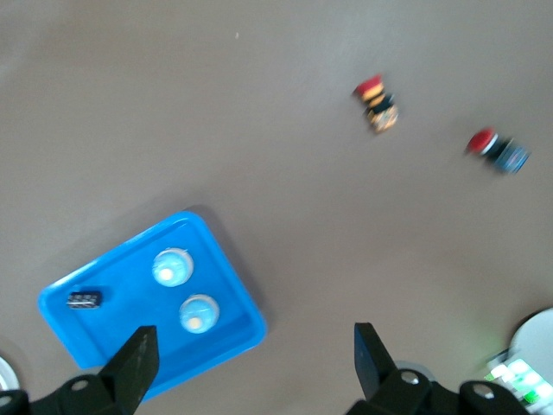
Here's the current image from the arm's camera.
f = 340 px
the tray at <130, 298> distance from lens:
59.2 cm
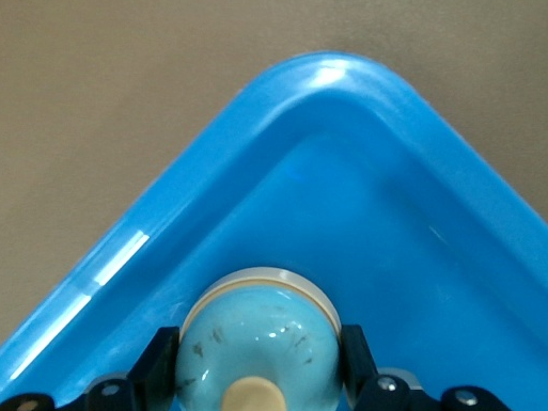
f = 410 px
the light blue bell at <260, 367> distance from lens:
12.8 cm
